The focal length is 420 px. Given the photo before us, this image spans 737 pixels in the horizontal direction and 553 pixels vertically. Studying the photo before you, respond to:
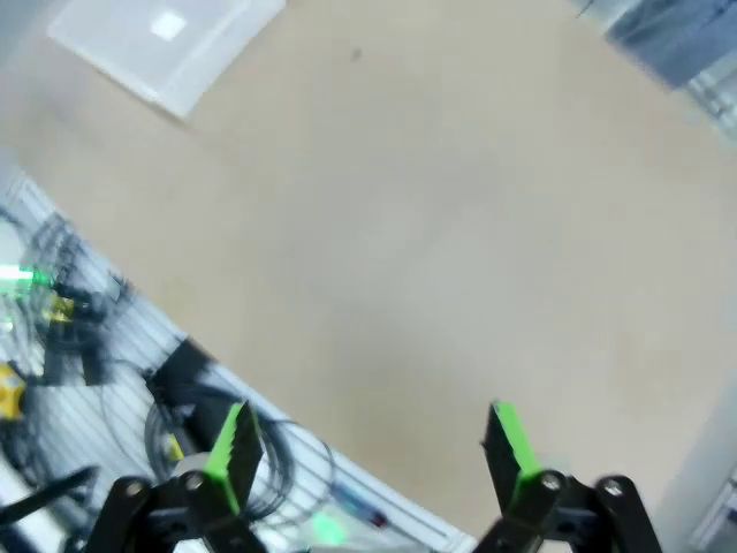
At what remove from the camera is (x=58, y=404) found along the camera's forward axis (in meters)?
0.577

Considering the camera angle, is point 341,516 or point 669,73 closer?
point 341,516

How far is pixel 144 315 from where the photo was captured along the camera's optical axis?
57.0 cm

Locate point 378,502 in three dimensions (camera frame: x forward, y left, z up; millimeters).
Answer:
(537, -11, -298)

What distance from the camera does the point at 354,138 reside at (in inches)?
16.47

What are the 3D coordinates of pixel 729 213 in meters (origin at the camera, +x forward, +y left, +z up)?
(0.391, -0.466, 0.100)

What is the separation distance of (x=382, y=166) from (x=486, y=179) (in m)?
0.108

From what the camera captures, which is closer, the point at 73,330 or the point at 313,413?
the point at 313,413

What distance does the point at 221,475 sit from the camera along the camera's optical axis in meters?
0.098

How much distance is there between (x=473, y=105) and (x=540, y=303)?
22.2 cm

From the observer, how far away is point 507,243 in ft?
1.332

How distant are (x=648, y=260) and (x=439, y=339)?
0.843ft

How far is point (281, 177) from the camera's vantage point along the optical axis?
42.0 centimetres

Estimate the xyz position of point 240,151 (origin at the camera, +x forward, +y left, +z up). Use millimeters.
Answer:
(424, 142, 151)

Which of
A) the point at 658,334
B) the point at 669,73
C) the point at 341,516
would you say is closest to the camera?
the point at 658,334

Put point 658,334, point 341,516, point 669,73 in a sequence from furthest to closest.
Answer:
point 669,73, point 341,516, point 658,334

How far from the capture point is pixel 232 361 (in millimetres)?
415

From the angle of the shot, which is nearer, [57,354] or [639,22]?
[57,354]

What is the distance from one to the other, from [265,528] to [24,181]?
2.526ft

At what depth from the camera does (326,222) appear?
1.365 feet

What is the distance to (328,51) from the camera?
42.3 cm

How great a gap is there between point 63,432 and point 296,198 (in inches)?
23.92

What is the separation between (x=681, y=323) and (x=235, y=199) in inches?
20.47
